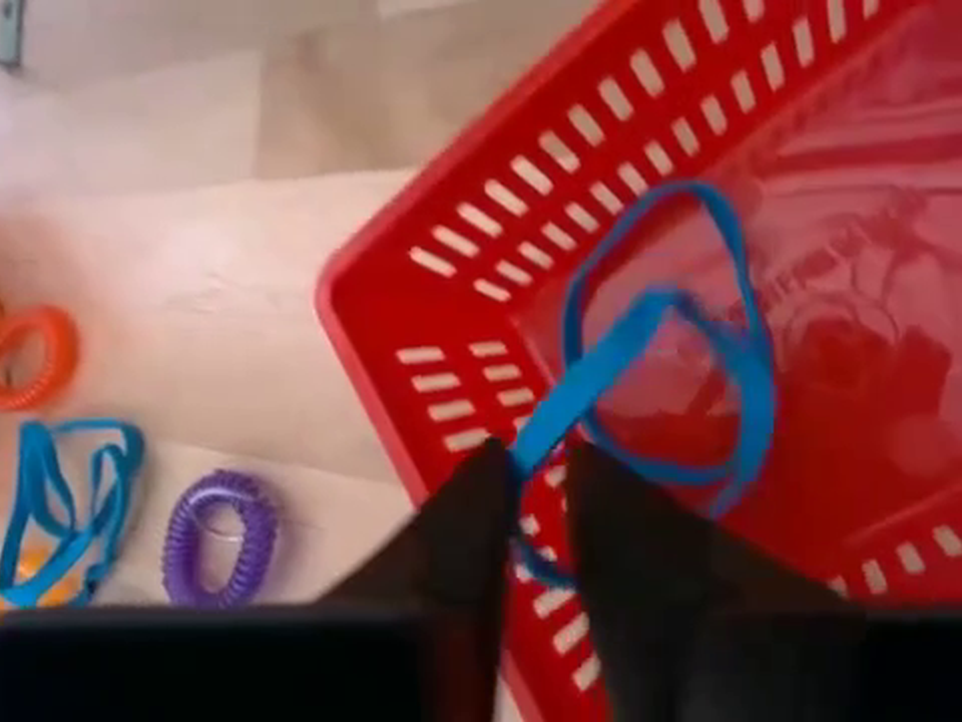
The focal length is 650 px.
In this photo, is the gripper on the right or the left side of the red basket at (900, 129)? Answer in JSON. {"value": "left"}
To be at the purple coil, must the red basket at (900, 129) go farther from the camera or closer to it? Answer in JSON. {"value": "farther"}
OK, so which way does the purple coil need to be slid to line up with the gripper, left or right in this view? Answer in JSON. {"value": "right"}
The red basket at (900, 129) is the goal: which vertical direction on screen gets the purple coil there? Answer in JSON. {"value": "up"}
